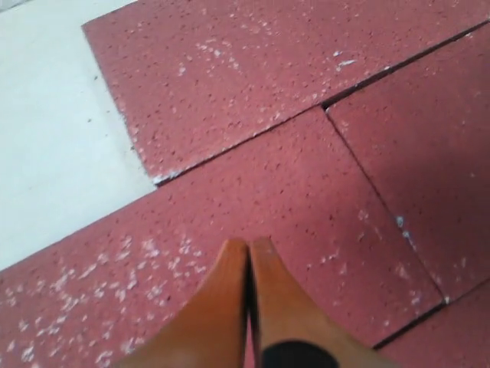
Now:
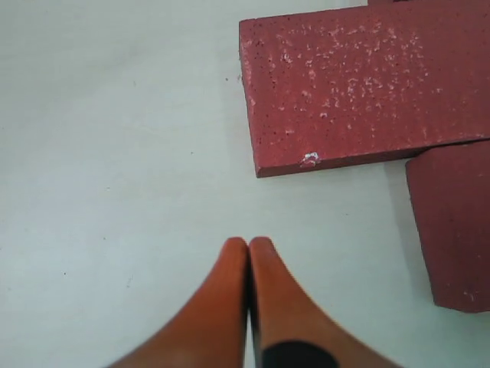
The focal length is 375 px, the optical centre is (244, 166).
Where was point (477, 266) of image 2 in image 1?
out of view
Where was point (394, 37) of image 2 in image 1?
[157, 251]
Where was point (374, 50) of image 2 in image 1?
[130, 285]
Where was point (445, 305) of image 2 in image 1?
out of view
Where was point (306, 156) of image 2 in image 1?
out of view
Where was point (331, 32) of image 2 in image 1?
[58, 280]
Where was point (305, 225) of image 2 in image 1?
out of view
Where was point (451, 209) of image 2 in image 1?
out of view
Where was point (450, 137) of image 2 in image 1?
out of view
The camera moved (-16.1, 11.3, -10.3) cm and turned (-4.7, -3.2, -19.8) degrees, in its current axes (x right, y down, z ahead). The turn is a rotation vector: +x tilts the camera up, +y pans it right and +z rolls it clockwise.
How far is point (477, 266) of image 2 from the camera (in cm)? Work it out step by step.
Same point in image 1: out of view, so can't triangulate
Depth ≈ 26.7 cm
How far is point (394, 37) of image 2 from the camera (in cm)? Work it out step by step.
Same point in image 1: (157, 251)
Lens distortion: small
With the camera's turn undone = (157, 251) rotated by (4.7, 3.2, 19.8) degrees = (162, 189)
Disparity in x = 162 - 394 = -232 px
Pixels from centre = 162 - 244 = -82 px
Depth = (focal length * move right - pixels from centre * move ahead) / disparity = (375 * (-16.1) - (-82) * (-10.3)) / (-232) = (-6037.5 - 844.6) / (-232) = -6882.1 / (-232) = 29.7 cm
